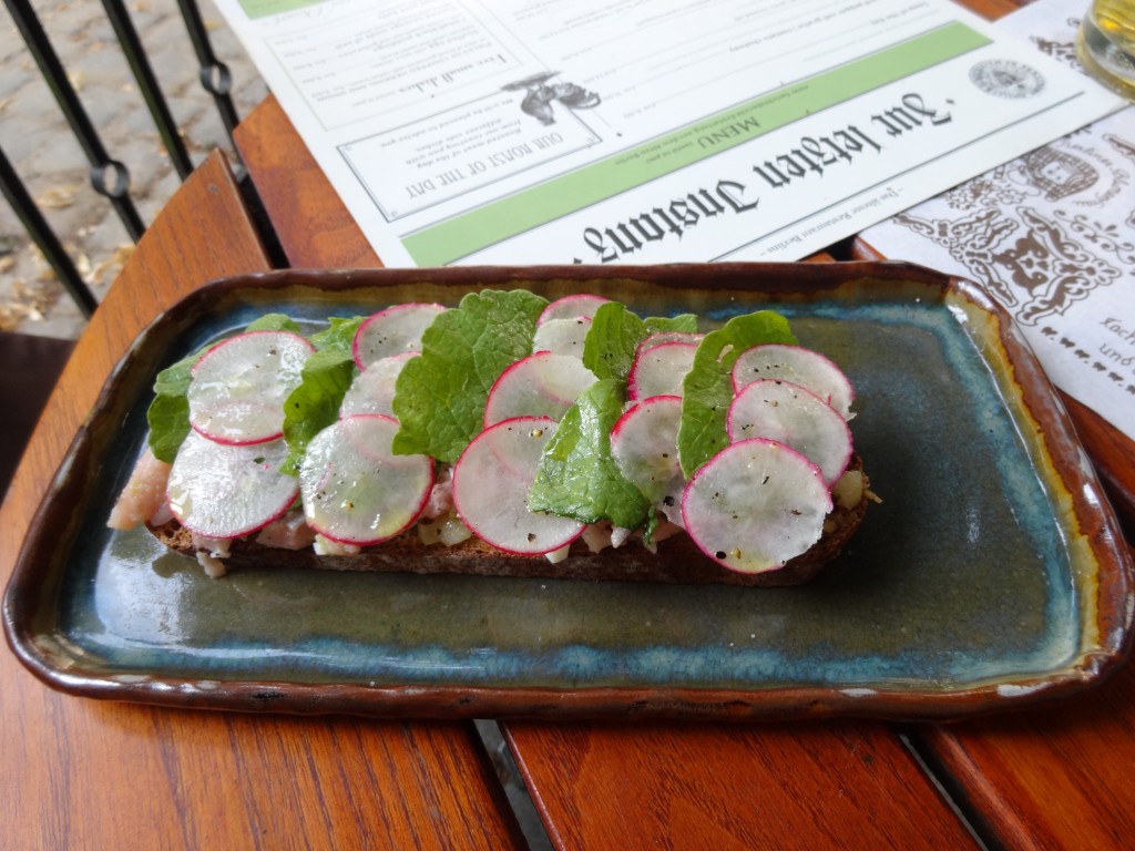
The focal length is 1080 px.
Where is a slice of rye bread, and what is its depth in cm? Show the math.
Pixel: (581, 559)
Endpoints: (150, 530), (842, 547)
Span in pixels = sqrt((842 - 150)^2 + (547 - 530)^2) = 692 px
Real span ≈ 17.2 cm
Distance = focal length * real span / span in pixels = 1080 * 17.2 / 692 = 26.8 cm
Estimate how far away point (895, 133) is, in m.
0.364
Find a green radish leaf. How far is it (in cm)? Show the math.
Pixel: (460, 371)
Endpoints: (404, 453), (519, 289)
Span in pixels = sqrt((519 - 404)^2 + (453 - 289)^2) = 200 px
Real span ≈ 4.9 cm
Distance = focal length * real span / span in pixels = 1080 * 4.9 / 200 = 26.5 cm
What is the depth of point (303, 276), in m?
0.316
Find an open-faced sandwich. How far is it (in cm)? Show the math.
Pixel: (507, 443)
Endpoints: (149, 443), (852, 450)
Span in pixels = sqrt((852 - 149)^2 + (450 - 443)^2) = 703 px
Real span ≈ 17.2 cm
Distance = focal length * real span / span in pixels = 1080 * 17.2 / 703 = 26.4 cm
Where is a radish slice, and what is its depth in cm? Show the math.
Pixel: (756, 505)
Endpoints: (683, 519), (828, 492)
Span in pixels = sqrt((828 - 683)^2 + (519 - 492)^2) = 147 px
Real span ≈ 3.3 cm
Distance = focal length * real span / span in pixels = 1080 * 3.3 / 147 = 24.2 cm
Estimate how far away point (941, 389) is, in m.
0.294
